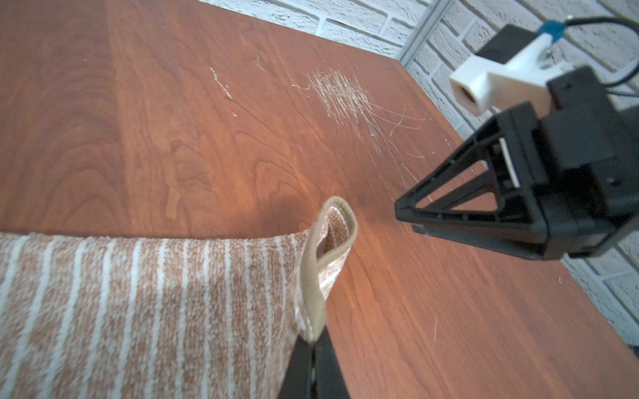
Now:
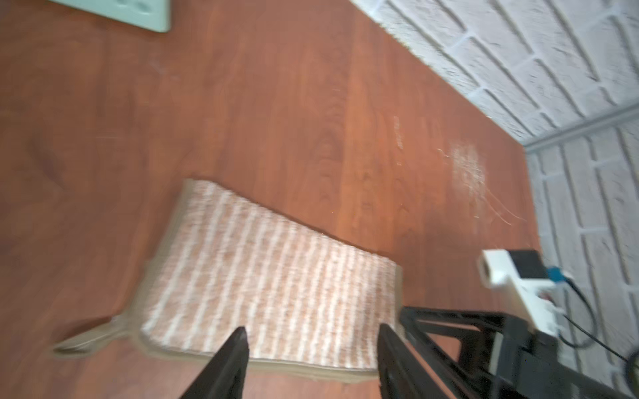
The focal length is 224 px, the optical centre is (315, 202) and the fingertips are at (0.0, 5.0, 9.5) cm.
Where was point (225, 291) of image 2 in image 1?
out of view
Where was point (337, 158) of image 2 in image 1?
[107, 139]
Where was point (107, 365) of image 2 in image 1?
out of view
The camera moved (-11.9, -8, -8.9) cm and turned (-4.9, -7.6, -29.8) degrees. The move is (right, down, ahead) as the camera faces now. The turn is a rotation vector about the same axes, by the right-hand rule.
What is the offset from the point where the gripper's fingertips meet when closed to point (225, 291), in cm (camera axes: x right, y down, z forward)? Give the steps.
In image 1: out of view, so can't triangulate
Depth ≈ 18.6 cm
Right of the camera ≈ -7.5 cm
Down from the camera ≈ 6.9 cm
From the fingertips = (right, down, depth) − fingertips = (-7.5, 6.9, 18.6) − (0.0, 5.0, 9.5) = (-7.5, 1.9, 9.1) cm
Would closing now pinch that exact spot? no
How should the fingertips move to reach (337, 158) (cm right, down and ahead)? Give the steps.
In image 1: (107, 139)
Lens distortion: small
Corrected for the turn = (107, 139) rotated by (4.9, 7.6, 29.8) degrees = (206, 41)
Parallax in x = 206 − 337 = -131 px
Pixels from centre = 206 − 315 = -109 px
Depth = (focal length × move right − pixels from centre × move ahead) ÷ parallax = (224 × (-11.9) − (-109) × (-8.9)) ÷ (-131) = (-2665.6 − 970.1) ÷ (-131) = -3635.7 ÷ (-131) = 27.8 cm
Right of the camera ≈ 2.8 cm
Down from the camera ≈ -5.2 cm
From the fingertips = (right, down, depth) − fingertips = (2.8, -5.2, 27.8) − (0.0, 5.0, 9.5) = (2.8, -10.2, 18.3) cm
Would closing now pinch that exact spot? no
